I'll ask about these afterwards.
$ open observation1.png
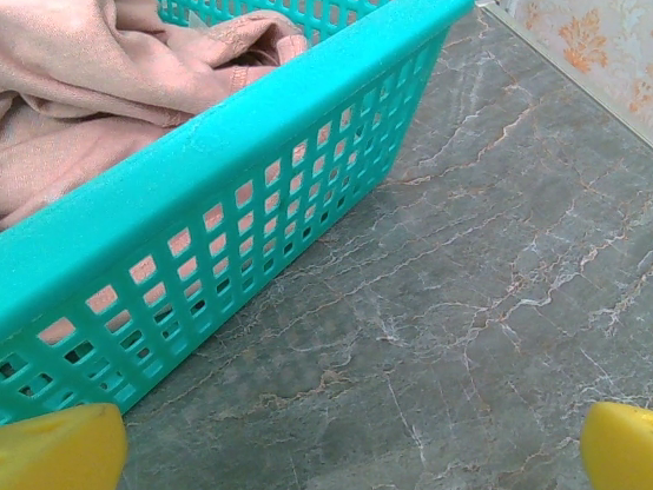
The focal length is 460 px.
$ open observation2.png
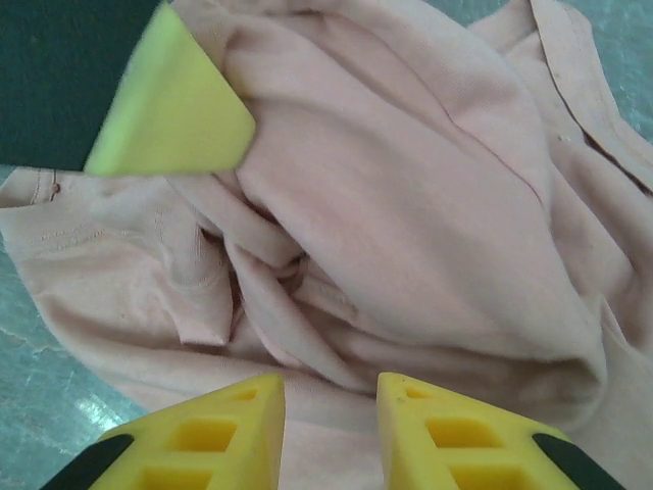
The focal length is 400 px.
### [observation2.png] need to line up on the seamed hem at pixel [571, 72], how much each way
Right: 14.3 centimeters, up: 6.0 centimeters

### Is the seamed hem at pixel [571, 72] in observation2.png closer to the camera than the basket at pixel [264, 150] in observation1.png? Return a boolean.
False

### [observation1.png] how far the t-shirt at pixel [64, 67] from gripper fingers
15.3 centimeters

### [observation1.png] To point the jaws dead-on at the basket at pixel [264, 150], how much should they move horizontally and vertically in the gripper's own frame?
Left: 1.7 centimeters, up: 5.1 centimeters

